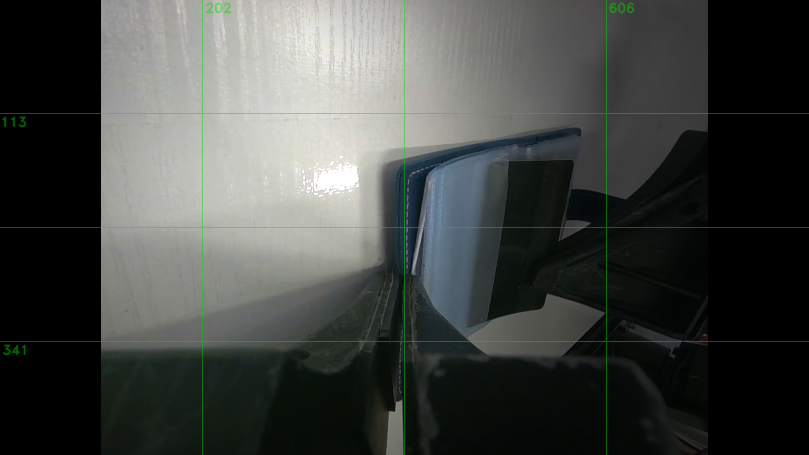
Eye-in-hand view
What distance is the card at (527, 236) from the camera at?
0.20m
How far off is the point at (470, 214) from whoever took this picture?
0.17m
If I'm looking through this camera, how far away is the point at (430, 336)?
0.09m
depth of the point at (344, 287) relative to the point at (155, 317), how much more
0.04m
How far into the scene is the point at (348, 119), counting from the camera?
0.12m
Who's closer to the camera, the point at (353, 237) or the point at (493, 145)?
The point at (353, 237)
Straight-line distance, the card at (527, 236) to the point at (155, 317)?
0.17m
